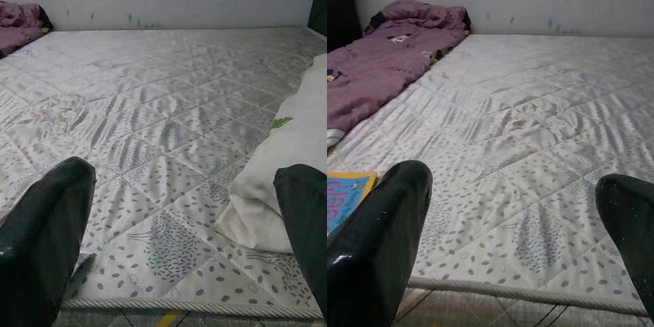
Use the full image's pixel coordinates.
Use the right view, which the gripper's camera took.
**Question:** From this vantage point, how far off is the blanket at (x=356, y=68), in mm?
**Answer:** roughly 902 mm

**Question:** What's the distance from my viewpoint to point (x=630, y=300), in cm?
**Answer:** roughly 28.7 cm

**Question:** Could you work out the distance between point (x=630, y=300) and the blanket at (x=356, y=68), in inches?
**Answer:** roughly 37.7 in

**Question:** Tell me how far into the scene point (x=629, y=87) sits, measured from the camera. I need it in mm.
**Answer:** roughly 773 mm

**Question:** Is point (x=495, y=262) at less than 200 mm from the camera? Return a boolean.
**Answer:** false

